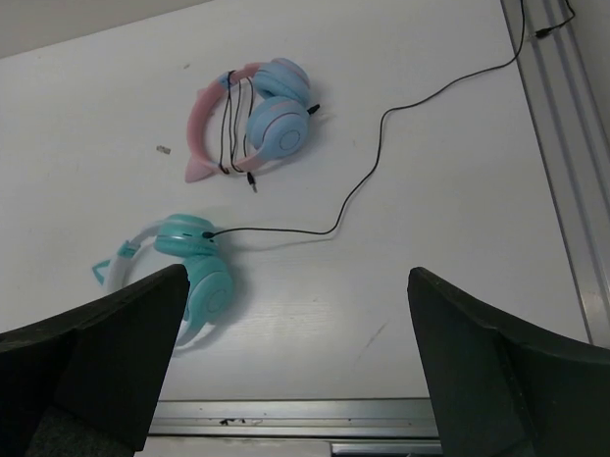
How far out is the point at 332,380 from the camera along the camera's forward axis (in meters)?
0.465

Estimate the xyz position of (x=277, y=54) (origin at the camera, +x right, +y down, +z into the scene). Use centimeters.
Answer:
(-4.7, -29.1, 64.0)

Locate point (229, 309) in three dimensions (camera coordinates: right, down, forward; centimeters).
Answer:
(-10.2, 11.0, 52.7)

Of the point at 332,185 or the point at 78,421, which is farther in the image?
the point at 332,185

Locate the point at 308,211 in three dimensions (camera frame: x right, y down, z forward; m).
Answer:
(0.005, -0.024, 0.539)

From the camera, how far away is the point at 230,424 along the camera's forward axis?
488mm

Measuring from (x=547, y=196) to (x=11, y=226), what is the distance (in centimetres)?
84.6

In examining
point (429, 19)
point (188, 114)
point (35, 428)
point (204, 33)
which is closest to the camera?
point (35, 428)

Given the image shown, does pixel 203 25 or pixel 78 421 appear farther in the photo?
pixel 203 25

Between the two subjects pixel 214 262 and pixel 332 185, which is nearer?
pixel 214 262

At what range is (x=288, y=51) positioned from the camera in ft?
2.082

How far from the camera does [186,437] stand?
486 millimetres

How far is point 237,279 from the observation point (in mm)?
536

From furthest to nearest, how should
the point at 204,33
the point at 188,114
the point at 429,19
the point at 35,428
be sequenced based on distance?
1. the point at 204,33
2. the point at 188,114
3. the point at 429,19
4. the point at 35,428

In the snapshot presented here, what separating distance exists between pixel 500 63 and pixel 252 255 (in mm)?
441

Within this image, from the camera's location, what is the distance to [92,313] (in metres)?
0.095

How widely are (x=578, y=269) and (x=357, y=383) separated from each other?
286 mm

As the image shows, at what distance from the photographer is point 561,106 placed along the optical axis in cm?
49.7

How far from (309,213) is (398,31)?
0.320m

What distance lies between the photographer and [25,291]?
2.065 feet

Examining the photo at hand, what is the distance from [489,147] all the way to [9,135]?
0.868 m

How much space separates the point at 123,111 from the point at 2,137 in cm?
27.7

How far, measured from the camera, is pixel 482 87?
52.6 centimetres
